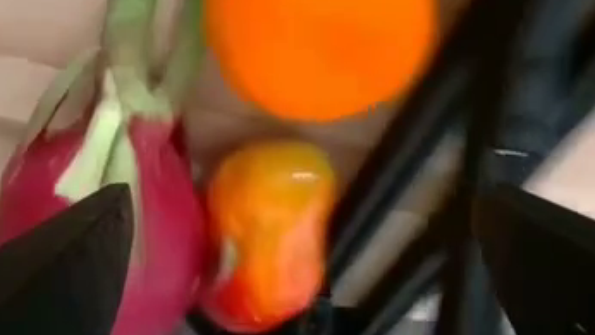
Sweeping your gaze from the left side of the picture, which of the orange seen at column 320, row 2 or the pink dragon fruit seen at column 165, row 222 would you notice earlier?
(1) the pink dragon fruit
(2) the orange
1
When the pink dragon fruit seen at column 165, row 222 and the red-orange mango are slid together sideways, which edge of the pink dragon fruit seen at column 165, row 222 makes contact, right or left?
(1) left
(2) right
2
